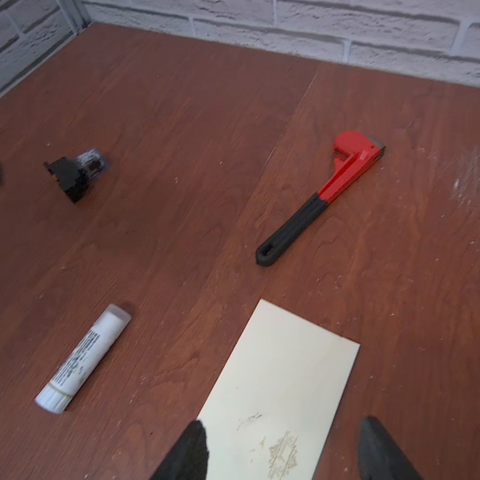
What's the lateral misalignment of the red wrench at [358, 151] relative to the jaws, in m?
Something like 0.10 m to the right.

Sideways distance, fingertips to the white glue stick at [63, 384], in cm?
For the white glue stick at [63, 384]: 20 cm to the left.

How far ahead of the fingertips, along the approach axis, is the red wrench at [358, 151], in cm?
The red wrench at [358, 151] is 36 cm ahead.

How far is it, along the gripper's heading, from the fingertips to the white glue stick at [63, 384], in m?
0.15 m in the pointing direction.

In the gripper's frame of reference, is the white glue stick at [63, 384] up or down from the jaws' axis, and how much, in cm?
The TCP, moving up or down in gripper coordinates to center on the white glue stick at [63, 384], needs to go 14 cm down.

